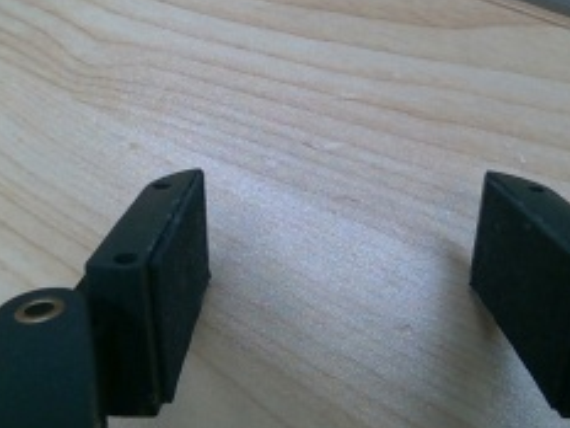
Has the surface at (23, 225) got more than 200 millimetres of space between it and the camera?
No.
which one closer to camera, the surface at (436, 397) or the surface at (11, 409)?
The surface at (11, 409).
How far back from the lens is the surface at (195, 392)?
99 millimetres.
